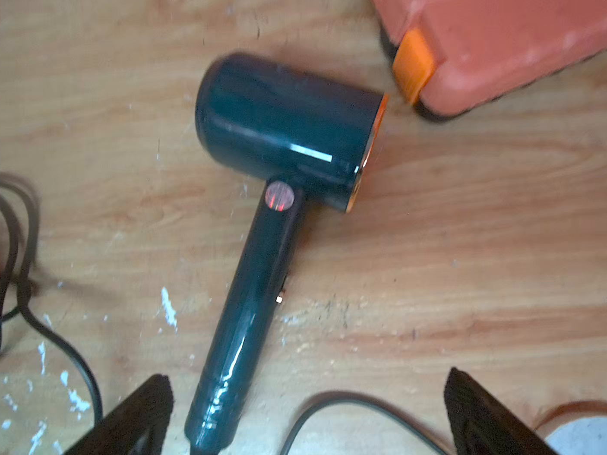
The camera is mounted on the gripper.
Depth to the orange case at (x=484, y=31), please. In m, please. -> Approximately 0.185 m.
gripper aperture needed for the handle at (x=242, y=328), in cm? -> I'd put it at 3.0 cm.
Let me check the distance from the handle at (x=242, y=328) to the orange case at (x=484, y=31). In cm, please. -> Close to 23.3 cm.
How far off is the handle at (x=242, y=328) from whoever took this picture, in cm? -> Around 17.9 cm.
